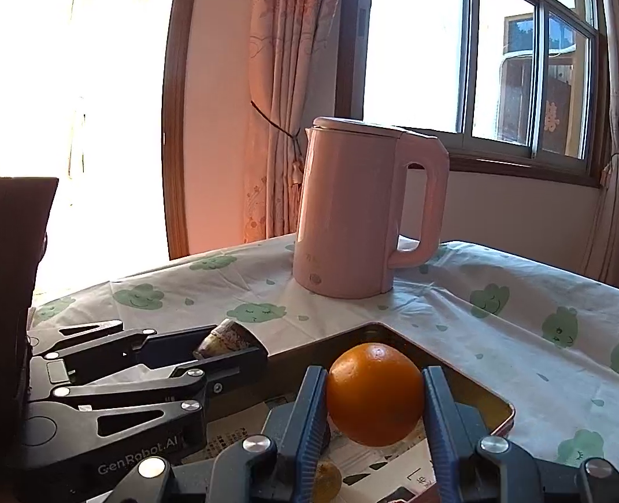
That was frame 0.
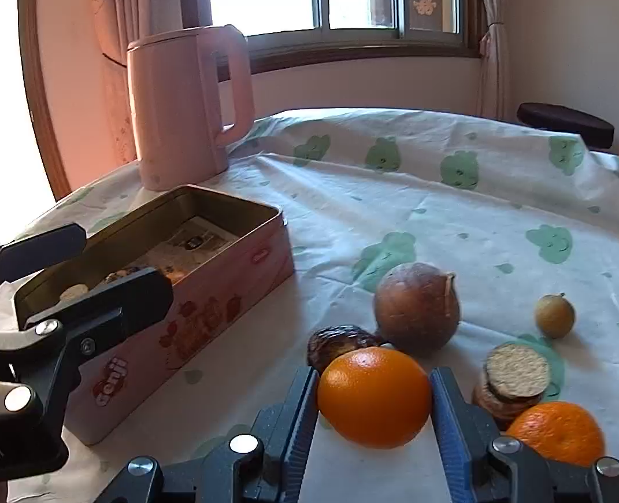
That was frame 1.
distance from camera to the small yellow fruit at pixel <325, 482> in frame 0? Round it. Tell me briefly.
The depth is 17 cm.
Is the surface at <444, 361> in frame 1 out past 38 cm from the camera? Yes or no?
no
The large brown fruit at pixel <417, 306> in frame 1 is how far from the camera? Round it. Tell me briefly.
16 cm or so.
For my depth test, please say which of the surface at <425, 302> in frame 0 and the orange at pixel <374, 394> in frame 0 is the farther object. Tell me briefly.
The surface at <425, 302> in frame 0.
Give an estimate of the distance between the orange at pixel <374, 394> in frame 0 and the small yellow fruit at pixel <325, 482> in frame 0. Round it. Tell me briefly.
Around 11 cm.
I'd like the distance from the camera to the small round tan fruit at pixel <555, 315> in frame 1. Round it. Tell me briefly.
The small round tan fruit at pixel <555, 315> in frame 1 sits about 16 cm away.
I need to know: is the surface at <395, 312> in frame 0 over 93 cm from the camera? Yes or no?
no
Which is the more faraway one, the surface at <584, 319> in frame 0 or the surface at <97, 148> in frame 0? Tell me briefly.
The surface at <97, 148> in frame 0 is further.
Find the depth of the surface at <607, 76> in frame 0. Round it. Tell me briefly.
Its depth is about 143 cm.
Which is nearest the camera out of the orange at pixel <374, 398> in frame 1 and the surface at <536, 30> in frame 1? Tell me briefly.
Should be the orange at pixel <374, 398> in frame 1.
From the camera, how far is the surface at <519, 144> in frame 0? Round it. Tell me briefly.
Approximately 150 cm.
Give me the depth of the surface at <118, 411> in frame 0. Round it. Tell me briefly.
11 cm, roughly.
